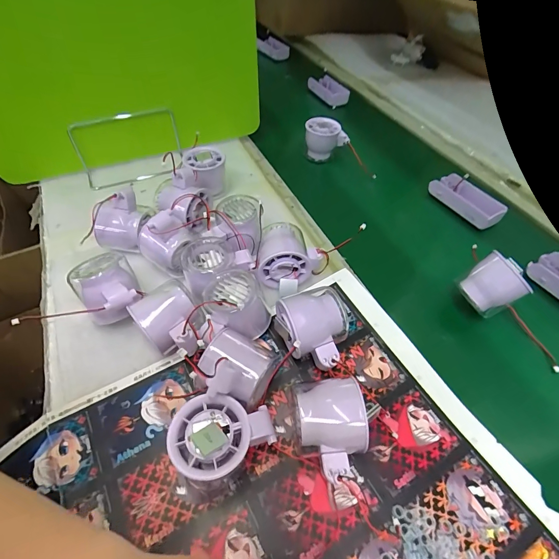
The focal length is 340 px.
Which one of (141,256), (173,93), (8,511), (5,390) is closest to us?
(8,511)

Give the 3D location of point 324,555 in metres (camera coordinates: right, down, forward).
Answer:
(0.033, 0.201, 0.250)

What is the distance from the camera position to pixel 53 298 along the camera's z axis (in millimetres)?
397

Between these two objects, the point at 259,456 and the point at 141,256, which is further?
the point at 141,256

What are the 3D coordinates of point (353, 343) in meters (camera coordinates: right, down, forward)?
(0.077, 0.066, 0.358)

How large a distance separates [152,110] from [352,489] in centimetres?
55.9

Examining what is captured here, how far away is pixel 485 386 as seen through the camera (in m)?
1.000

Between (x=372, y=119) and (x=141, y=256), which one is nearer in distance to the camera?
(x=141, y=256)

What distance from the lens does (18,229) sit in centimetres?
92.9

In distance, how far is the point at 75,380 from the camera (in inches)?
12.86

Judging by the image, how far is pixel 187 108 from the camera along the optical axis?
552 millimetres

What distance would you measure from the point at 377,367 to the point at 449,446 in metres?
0.088

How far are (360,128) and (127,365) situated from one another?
0.792 meters

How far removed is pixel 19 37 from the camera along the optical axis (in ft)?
0.826

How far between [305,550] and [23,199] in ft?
3.266

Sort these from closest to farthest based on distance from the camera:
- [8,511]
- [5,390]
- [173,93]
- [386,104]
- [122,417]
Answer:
[8,511], [122,417], [173,93], [386,104], [5,390]

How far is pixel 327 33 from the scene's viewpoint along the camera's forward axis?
102.4cm

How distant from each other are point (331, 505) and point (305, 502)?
0.066ft

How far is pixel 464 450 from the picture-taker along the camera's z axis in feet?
0.982

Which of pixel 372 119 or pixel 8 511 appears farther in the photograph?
pixel 372 119

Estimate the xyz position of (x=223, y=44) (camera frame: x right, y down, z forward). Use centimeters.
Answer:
(-6.5, -27.5, 40.2)

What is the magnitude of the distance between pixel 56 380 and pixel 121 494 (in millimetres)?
131

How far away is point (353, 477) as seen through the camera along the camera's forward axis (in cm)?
28.2
